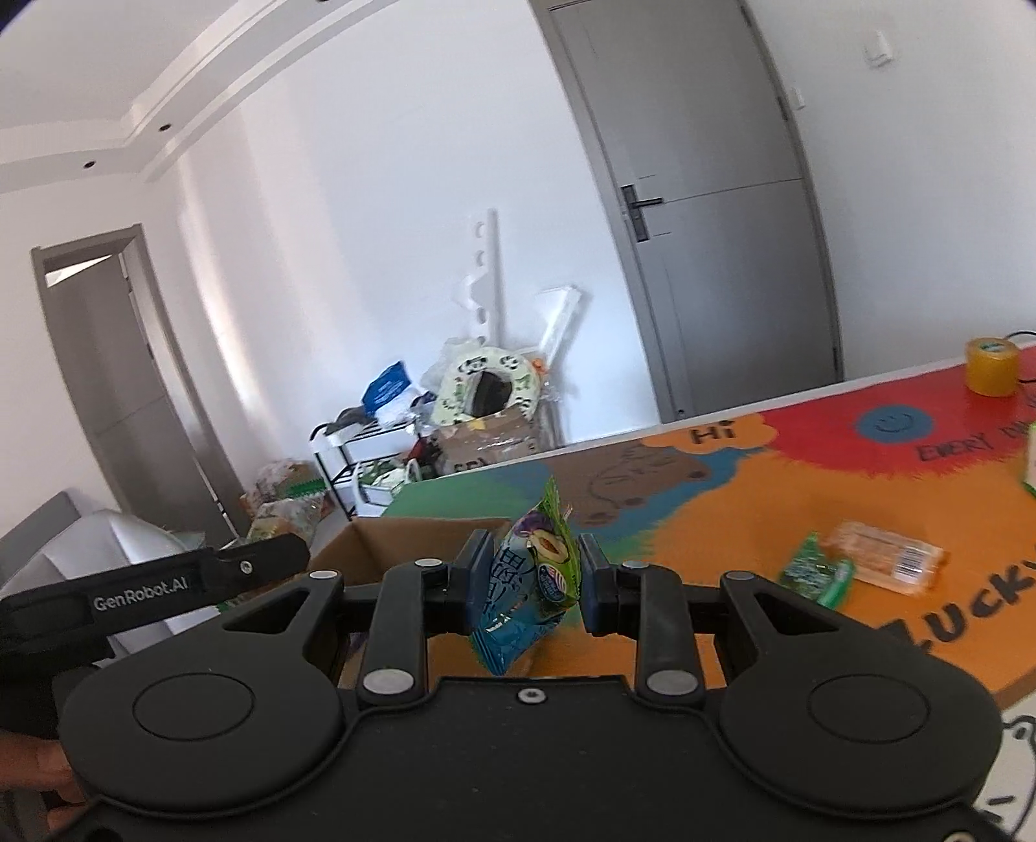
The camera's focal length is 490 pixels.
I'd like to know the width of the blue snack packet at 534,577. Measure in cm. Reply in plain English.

Roughly 2.4 centimetres.

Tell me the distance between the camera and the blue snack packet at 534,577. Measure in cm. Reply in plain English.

12.4 centimetres.

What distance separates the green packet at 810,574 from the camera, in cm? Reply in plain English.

Depth: 26.2 centimetres.

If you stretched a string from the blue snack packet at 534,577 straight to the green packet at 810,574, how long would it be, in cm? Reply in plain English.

Best guess: 23.0 centimetres.

